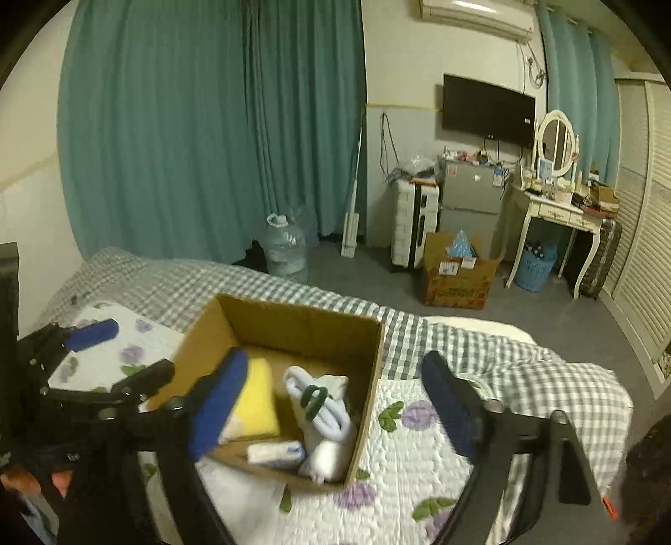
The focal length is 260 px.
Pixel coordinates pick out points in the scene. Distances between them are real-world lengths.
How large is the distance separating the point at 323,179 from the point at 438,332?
1826 mm

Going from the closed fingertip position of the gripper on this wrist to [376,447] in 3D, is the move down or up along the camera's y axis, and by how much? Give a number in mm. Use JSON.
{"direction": "down", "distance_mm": 164}

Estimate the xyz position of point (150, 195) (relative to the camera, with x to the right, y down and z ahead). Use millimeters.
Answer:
(-942, -439, 1023)

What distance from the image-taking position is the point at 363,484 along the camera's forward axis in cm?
23.0

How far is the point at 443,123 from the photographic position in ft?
4.735

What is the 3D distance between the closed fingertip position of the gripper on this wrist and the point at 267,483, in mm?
209

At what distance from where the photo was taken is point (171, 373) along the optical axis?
14.4 cm

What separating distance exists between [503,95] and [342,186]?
4.898 feet

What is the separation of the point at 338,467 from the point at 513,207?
2.004m

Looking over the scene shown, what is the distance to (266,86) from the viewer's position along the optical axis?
5.222 feet

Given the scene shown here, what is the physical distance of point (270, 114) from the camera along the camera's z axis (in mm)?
1730

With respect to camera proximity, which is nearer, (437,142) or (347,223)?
(437,142)

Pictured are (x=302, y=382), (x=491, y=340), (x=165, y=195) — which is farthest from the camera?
(x=165, y=195)

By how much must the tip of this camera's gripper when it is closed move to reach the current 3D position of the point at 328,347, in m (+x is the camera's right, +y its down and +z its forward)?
(-0.009, 0.049, 0.203)

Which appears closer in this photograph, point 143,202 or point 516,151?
point 143,202

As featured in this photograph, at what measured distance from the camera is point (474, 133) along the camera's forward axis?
1.401 m

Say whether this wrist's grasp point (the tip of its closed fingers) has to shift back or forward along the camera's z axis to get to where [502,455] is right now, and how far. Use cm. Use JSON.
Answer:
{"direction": "back", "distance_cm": 7.9}

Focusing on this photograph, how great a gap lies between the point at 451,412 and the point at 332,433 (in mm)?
169

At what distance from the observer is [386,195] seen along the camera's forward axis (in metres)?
1.887

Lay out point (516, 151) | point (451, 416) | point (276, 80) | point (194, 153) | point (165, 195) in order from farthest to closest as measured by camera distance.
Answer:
point (276, 80) → point (516, 151) → point (194, 153) → point (165, 195) → point (451, 416)

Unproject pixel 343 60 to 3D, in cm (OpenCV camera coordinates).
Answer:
(6.3, -165.2, 140.8)

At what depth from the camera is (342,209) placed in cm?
209.0

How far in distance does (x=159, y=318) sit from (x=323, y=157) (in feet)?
5.958

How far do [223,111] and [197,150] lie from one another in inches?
15.93

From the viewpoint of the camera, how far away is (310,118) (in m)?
1.736

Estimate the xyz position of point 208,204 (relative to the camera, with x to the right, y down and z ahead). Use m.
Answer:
(-0.816, -0.499, 1.473)

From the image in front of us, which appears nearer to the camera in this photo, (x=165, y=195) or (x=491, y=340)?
(x=491, y=340)
